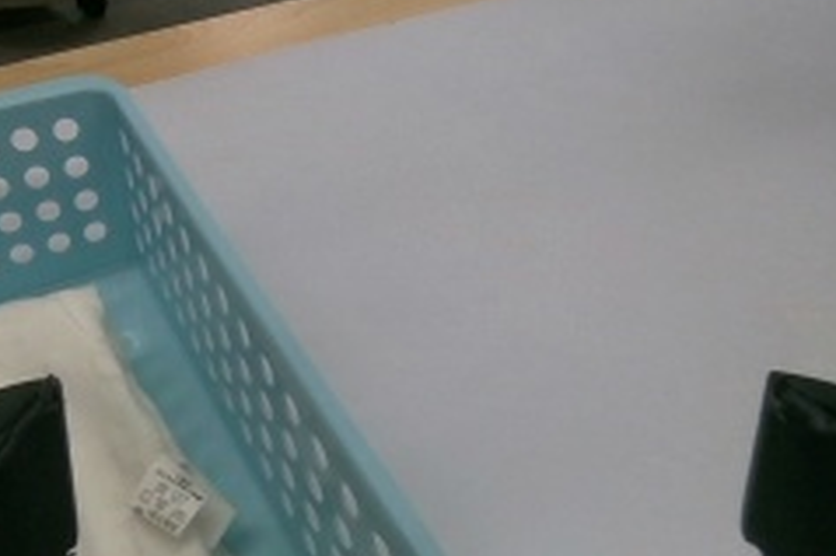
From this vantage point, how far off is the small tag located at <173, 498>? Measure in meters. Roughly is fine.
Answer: 0.22 meters
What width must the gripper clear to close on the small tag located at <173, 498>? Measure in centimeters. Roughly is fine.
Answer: 2 centimeters
